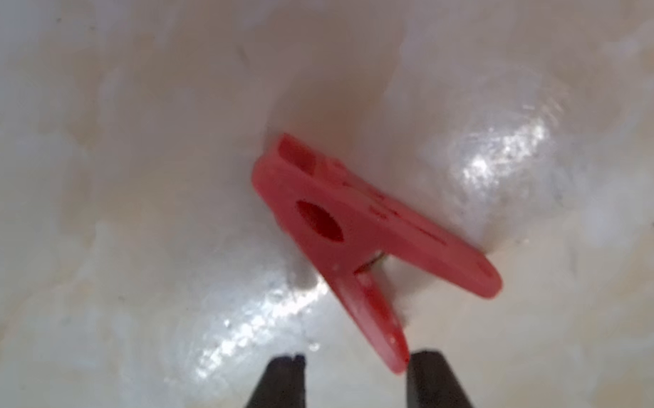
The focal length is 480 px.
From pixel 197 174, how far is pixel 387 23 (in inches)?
1.97

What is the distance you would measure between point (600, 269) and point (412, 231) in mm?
50

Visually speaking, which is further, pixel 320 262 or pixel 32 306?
pixel 32 306

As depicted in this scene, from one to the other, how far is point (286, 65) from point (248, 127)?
0.01 meters

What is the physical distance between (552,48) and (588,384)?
84 millimetres

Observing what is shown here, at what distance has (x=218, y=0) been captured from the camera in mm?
90

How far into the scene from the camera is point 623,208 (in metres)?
0.11

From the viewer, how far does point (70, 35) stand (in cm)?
9.4

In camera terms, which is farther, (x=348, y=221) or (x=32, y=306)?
(x=32, y=306)

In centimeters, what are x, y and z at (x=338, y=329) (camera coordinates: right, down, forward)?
(0.3, 2.7, 12.2)

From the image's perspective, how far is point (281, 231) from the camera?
0.11m

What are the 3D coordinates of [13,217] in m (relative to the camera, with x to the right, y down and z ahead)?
(-0.069, 0.002, 0.112)

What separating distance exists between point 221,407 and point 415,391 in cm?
6.2

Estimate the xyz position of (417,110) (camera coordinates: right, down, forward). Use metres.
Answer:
(0.019, -0.018, 0.097)

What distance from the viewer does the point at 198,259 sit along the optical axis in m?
0.12

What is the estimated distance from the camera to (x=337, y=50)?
0.09 meters

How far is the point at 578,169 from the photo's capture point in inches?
4.03

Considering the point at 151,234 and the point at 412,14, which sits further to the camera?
the point at 151,234

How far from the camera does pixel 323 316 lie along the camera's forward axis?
0.395 feet

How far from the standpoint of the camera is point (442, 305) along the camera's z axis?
11.9 cm

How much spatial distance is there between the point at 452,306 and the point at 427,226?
24mm
